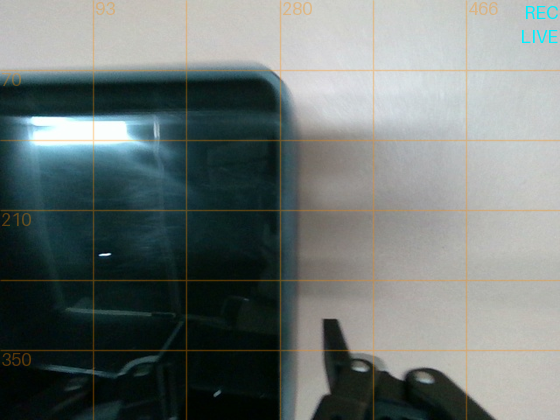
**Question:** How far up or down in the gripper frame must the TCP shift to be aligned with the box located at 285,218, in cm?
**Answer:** 4.8 cm up

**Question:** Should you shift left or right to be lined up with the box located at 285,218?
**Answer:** right

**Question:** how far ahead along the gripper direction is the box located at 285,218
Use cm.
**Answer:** roughly 6.8 cm

